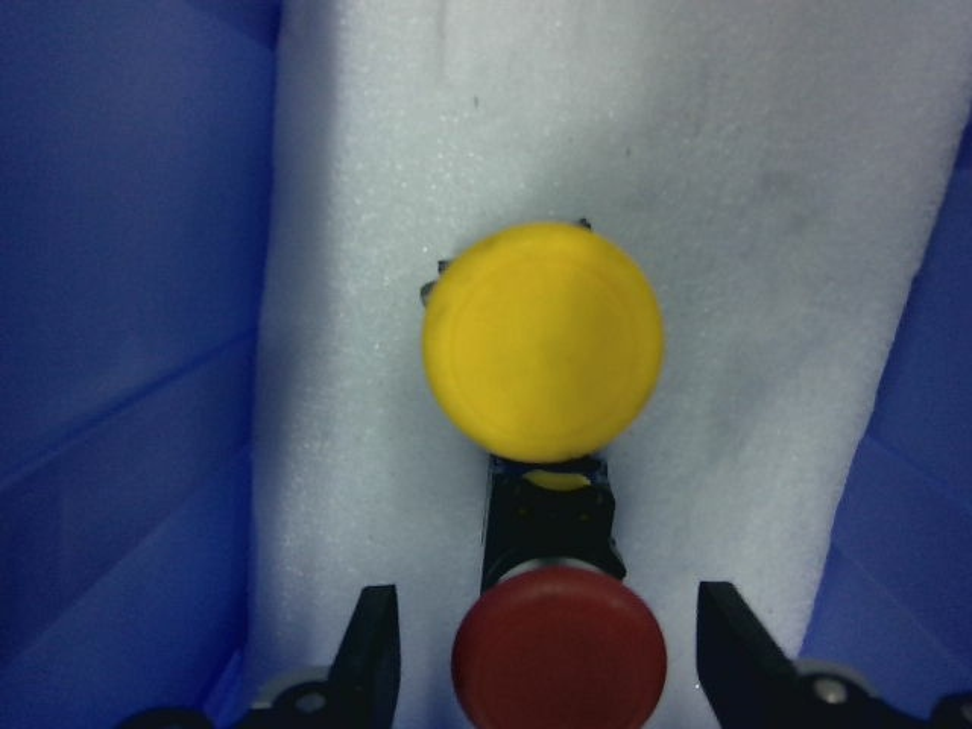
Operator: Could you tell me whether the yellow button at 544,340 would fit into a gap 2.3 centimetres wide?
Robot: No.
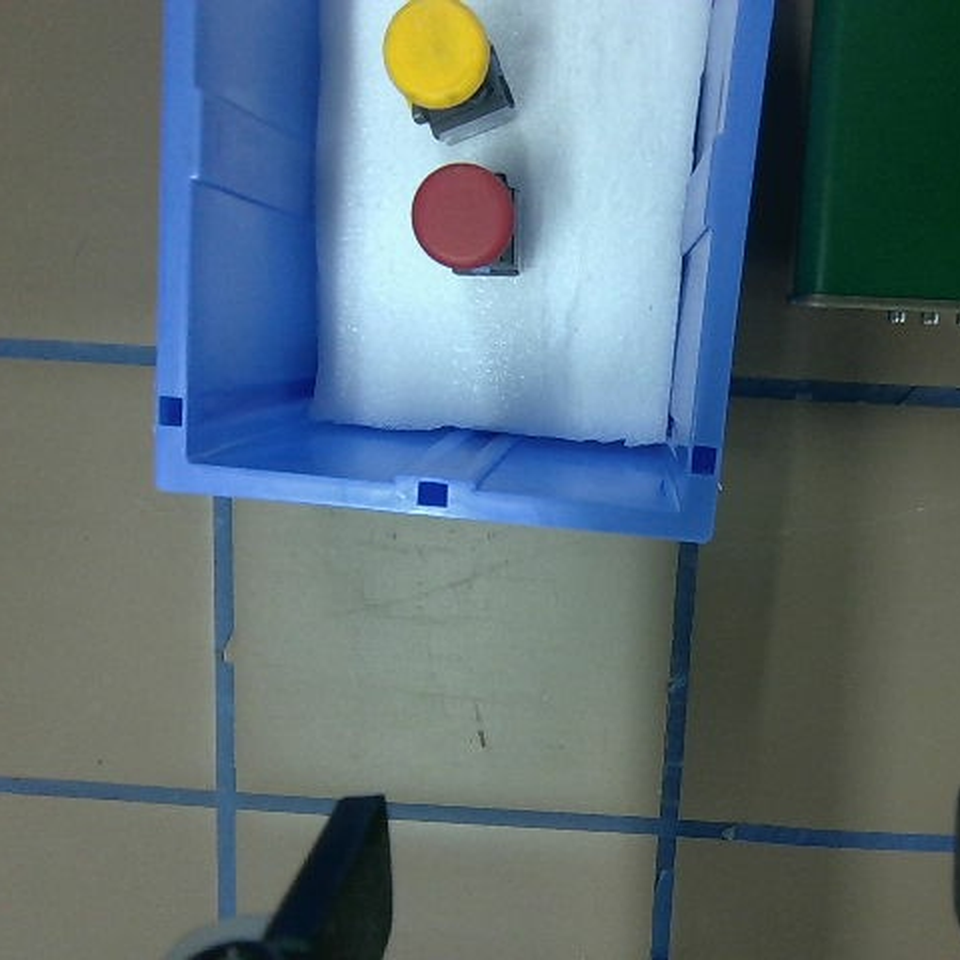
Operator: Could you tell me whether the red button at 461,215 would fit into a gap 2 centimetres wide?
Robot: No.
